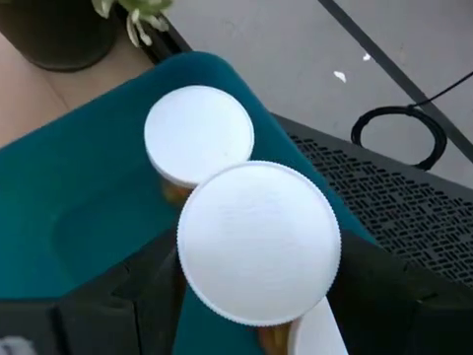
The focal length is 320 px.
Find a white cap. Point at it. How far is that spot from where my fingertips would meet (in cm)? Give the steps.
Where the fingertips would meet: at (250, 233), depth ≈ 10.9 cm
White cap: at (258, 238), depth ≈ 8.6 cm
Ahead = object depth - fingertip depth = 8.6 - 10.9 = -2.3 cm
Right of the fingertips ≈ 0.0 cm
Down from the fingertips ≈ -0.3 cm
Straight-line distance = sqrt(ahead^2 + right^2 + down^2) = sqrt((-2.3)^2 + 0.0^2 + (-0.3)^2) = 2.3 cm
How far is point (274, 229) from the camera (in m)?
0.09
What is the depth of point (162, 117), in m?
0.13
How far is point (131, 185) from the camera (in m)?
0.19
